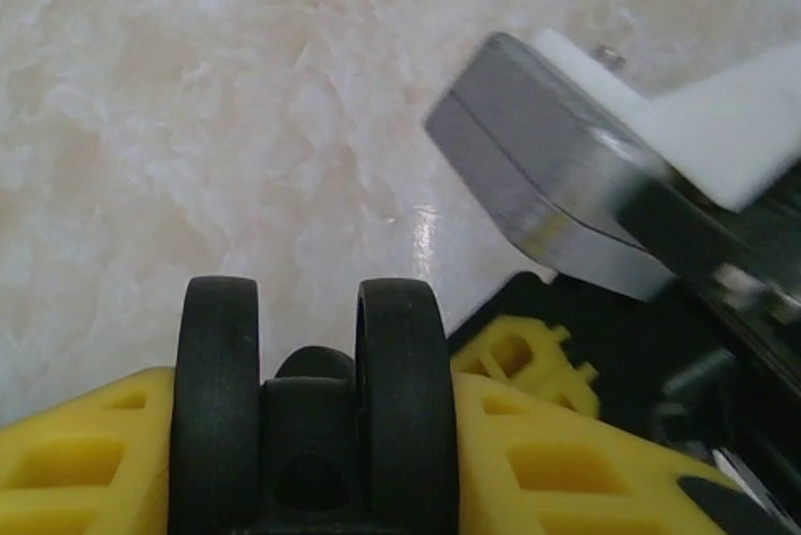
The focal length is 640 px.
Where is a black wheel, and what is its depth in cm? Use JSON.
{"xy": [213, 454], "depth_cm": 7.7}
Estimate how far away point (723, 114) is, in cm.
8.7
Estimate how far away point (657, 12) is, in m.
0.359
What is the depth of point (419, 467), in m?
0.077
